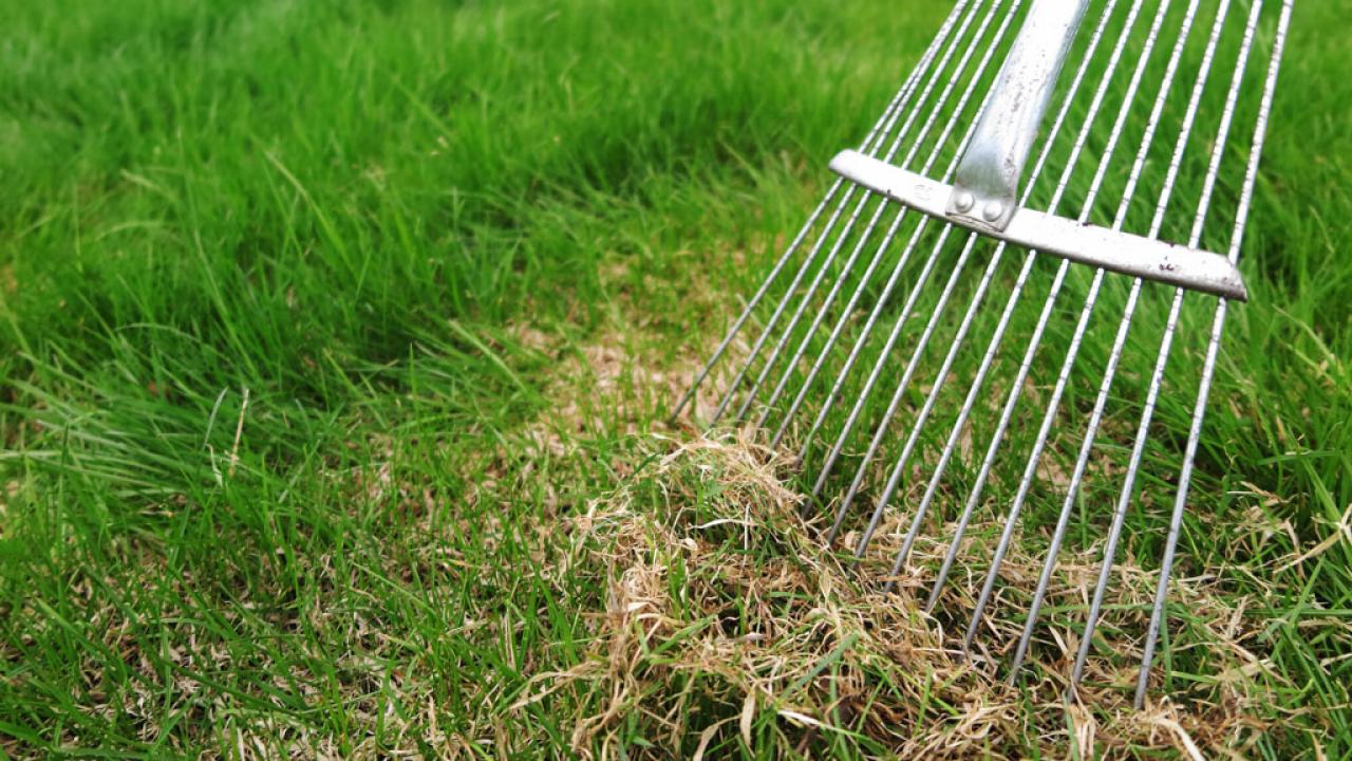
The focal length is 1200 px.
Prompt: how long is the metal brace bar near (1057, 231) actually, not in the image
Use millimetres.
Response: 190 millimetres

Prompt: What's the range from the camera to the metal brace bar near (1057, 231) (millimetres)?
Response: 543 millimetres

